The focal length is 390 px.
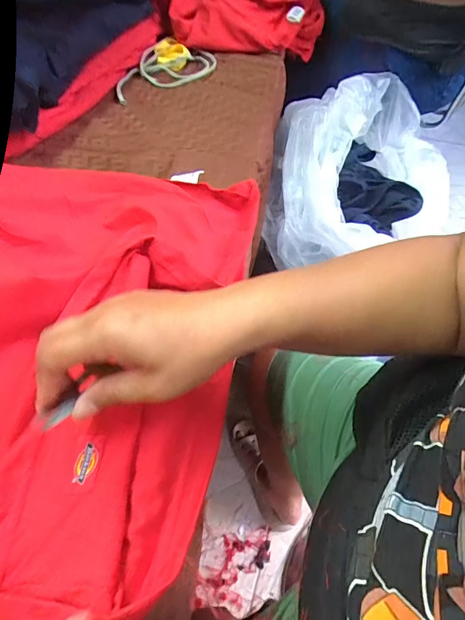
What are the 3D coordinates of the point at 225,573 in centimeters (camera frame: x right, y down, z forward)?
(-1.4, 54.9, 80.5)

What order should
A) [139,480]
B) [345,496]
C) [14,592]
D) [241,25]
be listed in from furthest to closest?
[241,25] > [345,496] > [139,480] > [14,592]

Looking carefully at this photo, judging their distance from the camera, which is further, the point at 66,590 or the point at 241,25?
the point at 241,25

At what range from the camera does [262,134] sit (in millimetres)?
535

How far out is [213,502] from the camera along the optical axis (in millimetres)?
871

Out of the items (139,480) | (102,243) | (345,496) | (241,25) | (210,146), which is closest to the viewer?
(139,480)

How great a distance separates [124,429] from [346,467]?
7.69 inches

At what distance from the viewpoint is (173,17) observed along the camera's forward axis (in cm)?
63.3

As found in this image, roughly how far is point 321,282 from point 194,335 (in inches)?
3.83

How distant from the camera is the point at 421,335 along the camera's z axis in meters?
0.28

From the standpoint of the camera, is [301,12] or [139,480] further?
[301,12]

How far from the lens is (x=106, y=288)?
0.32 metres

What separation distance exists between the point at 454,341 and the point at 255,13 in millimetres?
667

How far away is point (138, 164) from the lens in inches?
18.77

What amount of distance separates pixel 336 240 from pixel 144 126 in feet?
1.01

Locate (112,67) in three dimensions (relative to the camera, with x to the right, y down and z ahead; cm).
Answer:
(-18.6, -37.7, 59.9)

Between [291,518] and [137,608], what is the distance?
628mm

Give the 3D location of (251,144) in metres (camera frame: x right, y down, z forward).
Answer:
(0.025, -0.217, 0.506)

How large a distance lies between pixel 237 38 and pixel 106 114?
27.8 cm

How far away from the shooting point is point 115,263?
1.061ft

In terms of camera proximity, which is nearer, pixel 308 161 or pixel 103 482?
pixel 103 482

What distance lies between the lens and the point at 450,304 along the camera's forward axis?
0.27 metres

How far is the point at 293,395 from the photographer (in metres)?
0.50
